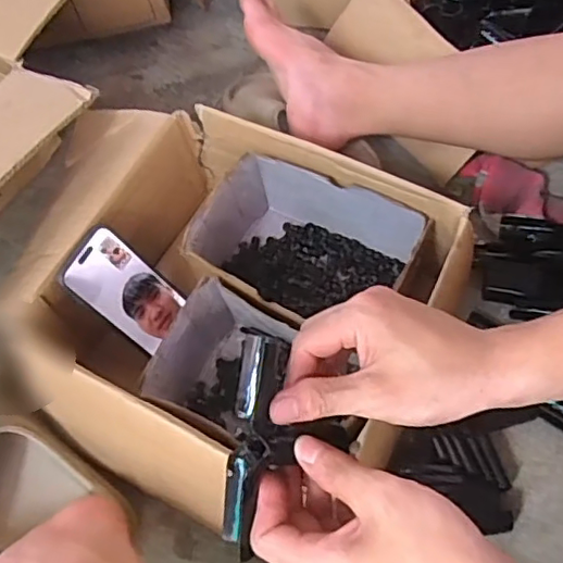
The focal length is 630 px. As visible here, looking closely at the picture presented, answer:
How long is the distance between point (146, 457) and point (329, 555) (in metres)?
0.259

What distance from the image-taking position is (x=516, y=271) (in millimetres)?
654

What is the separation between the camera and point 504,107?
60.1cm

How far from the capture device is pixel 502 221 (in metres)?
0.687

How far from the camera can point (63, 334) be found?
602 mm

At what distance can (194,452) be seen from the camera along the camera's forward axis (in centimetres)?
50.1

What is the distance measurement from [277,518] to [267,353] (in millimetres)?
92

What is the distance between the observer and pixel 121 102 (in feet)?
2.916

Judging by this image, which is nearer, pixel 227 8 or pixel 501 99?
pixel 501 99

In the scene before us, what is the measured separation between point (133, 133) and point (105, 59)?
331mm

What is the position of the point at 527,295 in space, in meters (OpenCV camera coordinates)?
(0.252, 0.013, 0.642)

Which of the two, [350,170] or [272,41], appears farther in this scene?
[272,41]

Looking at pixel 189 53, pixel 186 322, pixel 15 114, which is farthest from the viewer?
pixel 189 53

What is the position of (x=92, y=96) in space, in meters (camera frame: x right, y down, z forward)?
(-0.198, -0.195, 0.662)

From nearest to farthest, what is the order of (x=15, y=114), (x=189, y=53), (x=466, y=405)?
(x=466, y=405), (x=15, y=114), (x=189, y=53)

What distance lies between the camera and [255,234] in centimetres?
73.5

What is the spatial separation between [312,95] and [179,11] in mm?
367

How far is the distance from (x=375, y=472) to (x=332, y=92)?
0.476 meters

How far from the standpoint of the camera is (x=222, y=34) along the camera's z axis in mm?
923

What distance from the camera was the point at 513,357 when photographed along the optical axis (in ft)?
1.149

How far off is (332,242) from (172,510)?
1.030ft

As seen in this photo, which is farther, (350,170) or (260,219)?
(260,219)

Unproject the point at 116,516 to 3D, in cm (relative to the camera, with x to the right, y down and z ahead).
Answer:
(-13.6, 19.3, 54.7)
